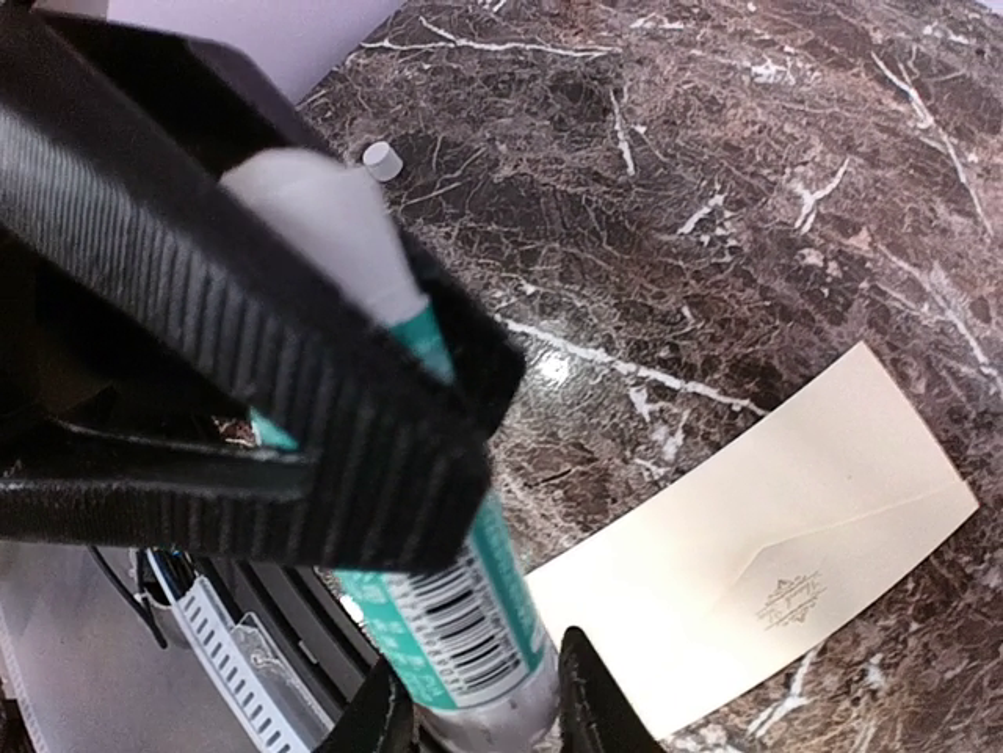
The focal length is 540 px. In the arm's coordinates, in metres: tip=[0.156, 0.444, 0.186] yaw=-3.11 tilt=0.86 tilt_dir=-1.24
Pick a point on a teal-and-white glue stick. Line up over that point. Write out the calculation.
Teal-and-white glue stick: pixel (461, 634)
Going straight down, the gripper lands at: (604, 600)
Gap right in the picture ≈ 0.010 m (measured in the arm's xy plane; from this camera angle, the point appears left of the landing spot)
Gap up in the picture ≈ 0.008 m (measured in the arm's xy plane; from this camera angle, the point appears below the landing spot)
Picture right, in the arm's axes = (cos(yaw), sin(yaw)) = (cos(-3.11), sin(-3.11)) = (-1.000, -0.032)
Picture up, in the arm's axes = (-sin(yaw), cos(yaw)) = (0.032, -1.000)
Move = gap right · picture right + gap up · picture up = 0.010 · (-1.000, -0.032) + 0.008 · (0.032, -1.000) = (-0.010, -0.008) m
Target = tip + move = (0.156, 0.444) + (-0.010, -0.008) = (0.146, 0.436) m
Length of the move = √((-0.010)² + (-0.008)²) = 0.013 m
Lined up before the move (within 0.02 m)? 0.013 < 0.02, so yes
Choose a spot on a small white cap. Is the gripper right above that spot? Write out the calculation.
Small white cap: pixel (392, 163)
Going straight down, the gripper lands at: (604, 600)
Gap right in the picture ≈ -0.132 m
Gap up in the picture ≈ 0.304 m
Picture right, in the arm's axes = (cos(yaw), sin(yaw)) = (cos(-3.11), sin(-3.11)) = (-1.000, -0.032)
Picture up, in the arm's axes = (-sin(yaw), cos(yaw)) = (0.032, -1.000)
Move = gap right · picture right + gap up · picture up = -0.132 · (-1.000, -0.032) + 0.304 · (0.032, -1.000) = (0.142, -0.300) m
Target = tip + move = (0.156, 0.444) + (0.142, -0.300) = (0.298, 0.144) m
Length of the move = √(0.142² + (-0.300)²) = 0.332 m
Lined up (within 0.02 m)? 0.332 ≥ 0.02, so no
